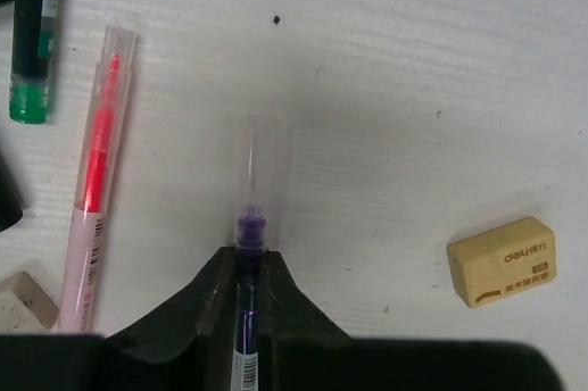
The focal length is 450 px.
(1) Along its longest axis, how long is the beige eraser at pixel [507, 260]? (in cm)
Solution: Best guess, 3.5cm.
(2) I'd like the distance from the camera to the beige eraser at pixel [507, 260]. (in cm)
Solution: The beige eraser at pixel [507, 260] sits about 14.8cm away.
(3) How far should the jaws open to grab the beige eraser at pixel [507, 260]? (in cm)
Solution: That'd be about 2.3cm.
